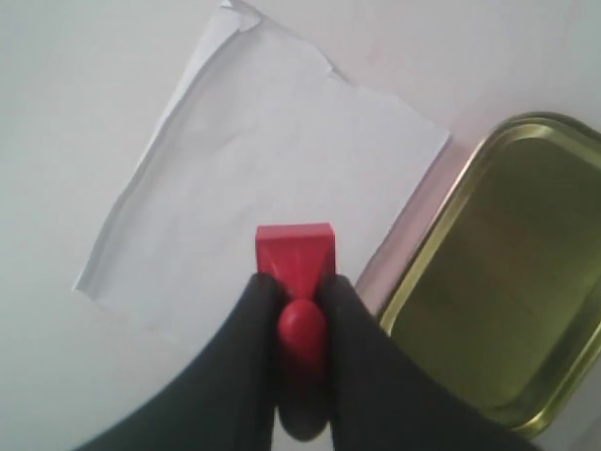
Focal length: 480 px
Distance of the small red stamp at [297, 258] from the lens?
11.5cm.
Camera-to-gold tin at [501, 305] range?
21.3cm.
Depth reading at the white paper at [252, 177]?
21.6cm.
